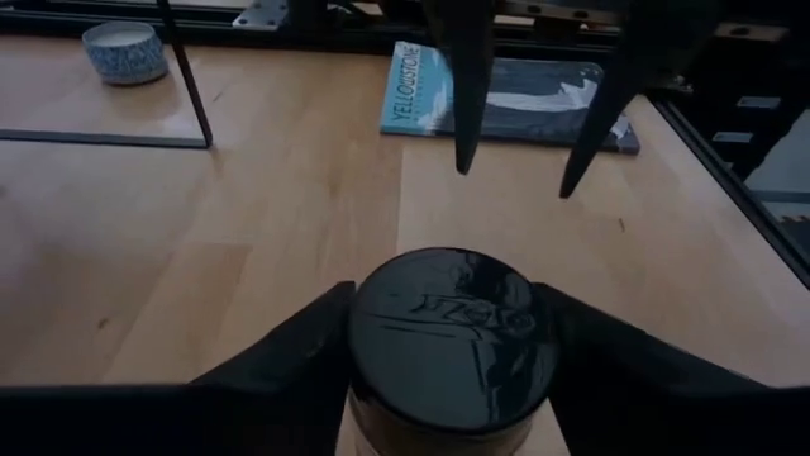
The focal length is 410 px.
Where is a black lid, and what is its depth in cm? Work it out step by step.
Pixel: (453, 342)
Opposite edges: (349, 340), (554, 340)
Size in pixels = 554 - 349 = 205 px
Actual size ≈ 4.2 cm
Distance = focal length × actual size / size in pixels = 410 × 4.2 / 205 = 8.4 cm
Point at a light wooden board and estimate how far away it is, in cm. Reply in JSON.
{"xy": [172, 247], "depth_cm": 24.2}
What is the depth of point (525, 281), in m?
0.094
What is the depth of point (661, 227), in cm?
27.6
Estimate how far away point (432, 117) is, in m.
0.351
